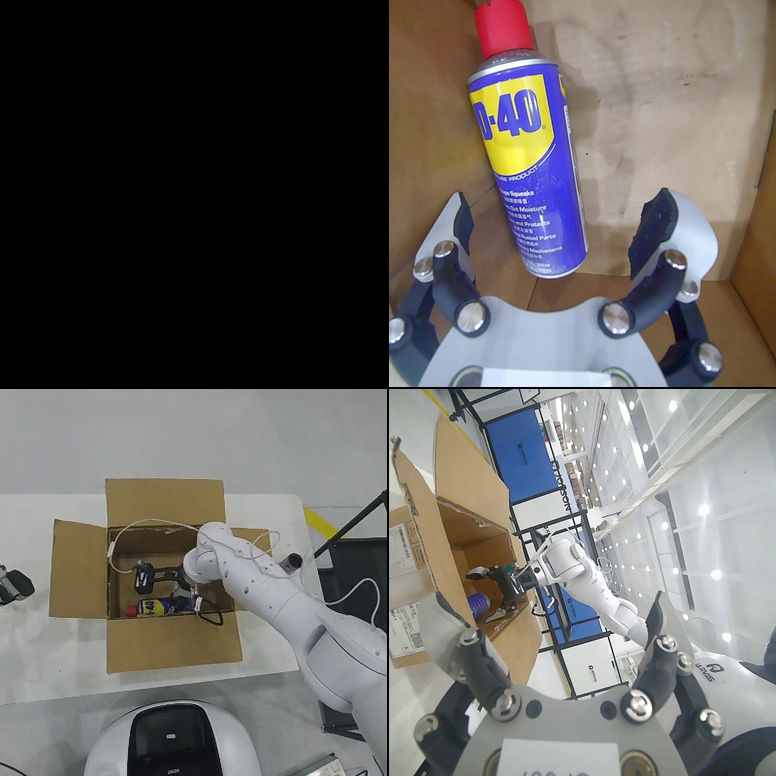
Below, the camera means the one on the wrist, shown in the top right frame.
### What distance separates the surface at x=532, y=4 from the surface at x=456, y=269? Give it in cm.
18.2 centimeters

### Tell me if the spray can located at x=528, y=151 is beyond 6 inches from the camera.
no

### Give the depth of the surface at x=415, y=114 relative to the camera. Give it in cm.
8.3 centimeters

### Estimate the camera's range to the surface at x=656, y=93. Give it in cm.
15.1 centimeters

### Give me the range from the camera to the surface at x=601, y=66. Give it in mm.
144 millimeters

